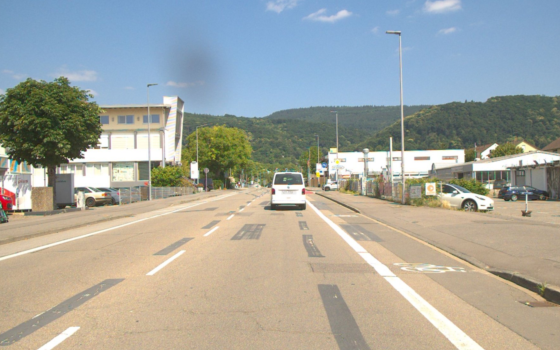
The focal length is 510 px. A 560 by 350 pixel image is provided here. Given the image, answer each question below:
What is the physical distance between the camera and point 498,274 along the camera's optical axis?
8844 millimetres

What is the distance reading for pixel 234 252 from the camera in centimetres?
1098

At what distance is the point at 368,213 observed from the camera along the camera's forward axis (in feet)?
78.6

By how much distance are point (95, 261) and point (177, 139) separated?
225 ft

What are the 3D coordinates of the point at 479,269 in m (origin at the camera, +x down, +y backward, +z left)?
(1.65, -9.33, -3.65)

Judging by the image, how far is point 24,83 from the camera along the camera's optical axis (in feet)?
87.8

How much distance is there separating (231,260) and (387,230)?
7.58 m

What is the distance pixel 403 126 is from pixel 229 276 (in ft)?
71.5

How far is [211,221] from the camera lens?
19638 millimetres

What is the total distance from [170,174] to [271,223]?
169 ft

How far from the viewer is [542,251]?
10171mm

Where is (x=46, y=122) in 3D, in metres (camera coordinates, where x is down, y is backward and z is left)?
(-2.41, -25.20, 11.35)

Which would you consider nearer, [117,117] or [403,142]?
[403,142]

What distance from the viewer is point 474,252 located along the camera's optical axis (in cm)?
1100

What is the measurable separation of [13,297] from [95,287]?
1.05 m

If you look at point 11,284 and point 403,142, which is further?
point 403,142

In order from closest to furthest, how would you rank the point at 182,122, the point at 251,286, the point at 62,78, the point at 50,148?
the point at 251,286 < the point at 50,148 < the point at 62,78 < the point at 182,122

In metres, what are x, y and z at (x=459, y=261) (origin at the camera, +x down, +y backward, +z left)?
(1.66, -10.28, -3.61)

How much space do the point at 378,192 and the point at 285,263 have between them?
28.4m

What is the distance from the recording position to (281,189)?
26729mm

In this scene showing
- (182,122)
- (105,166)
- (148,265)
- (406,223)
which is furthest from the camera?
(182,122)

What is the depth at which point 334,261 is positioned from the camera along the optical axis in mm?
10012

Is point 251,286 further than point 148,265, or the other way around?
point 148,265
